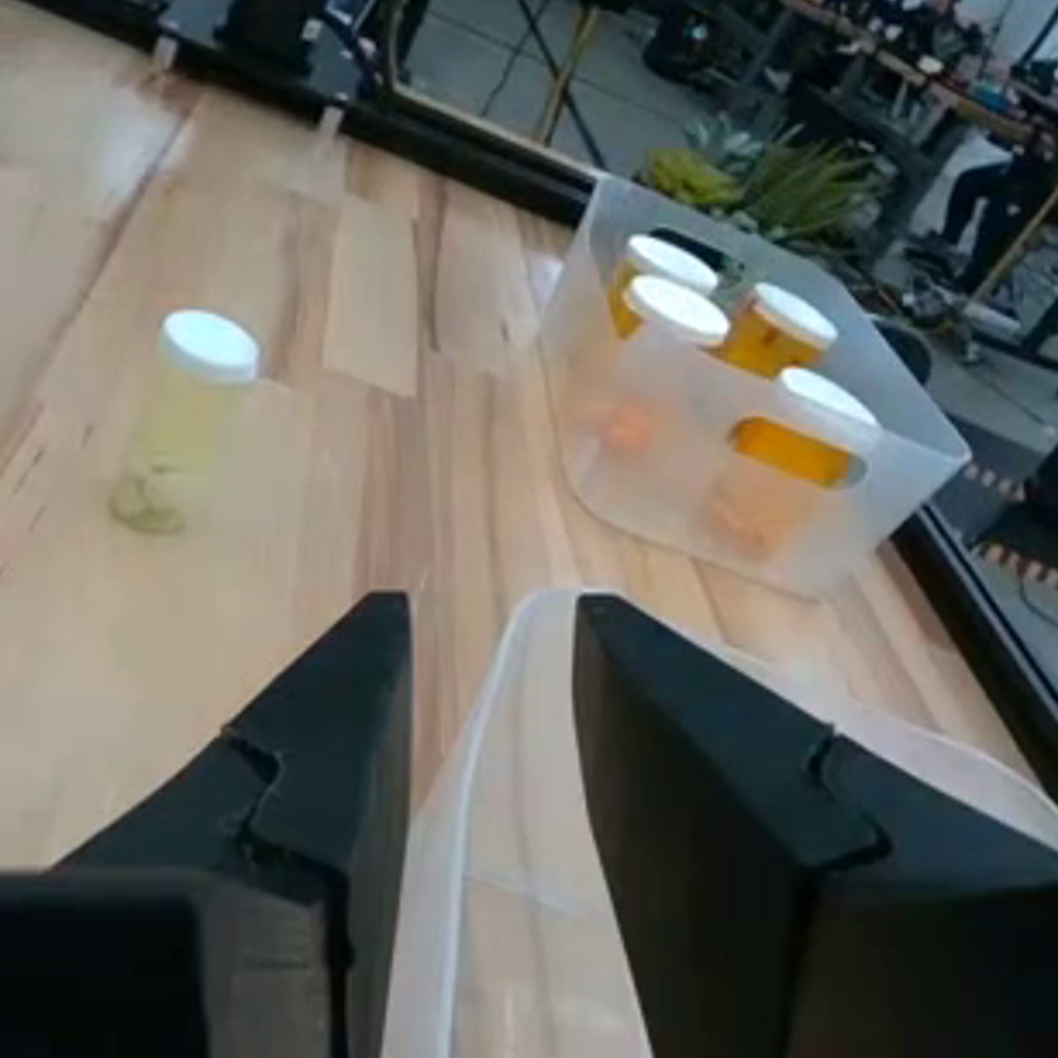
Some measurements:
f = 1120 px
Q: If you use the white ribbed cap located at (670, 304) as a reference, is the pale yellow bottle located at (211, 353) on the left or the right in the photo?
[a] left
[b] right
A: a
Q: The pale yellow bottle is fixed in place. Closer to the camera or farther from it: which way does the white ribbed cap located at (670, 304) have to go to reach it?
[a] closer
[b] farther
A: a
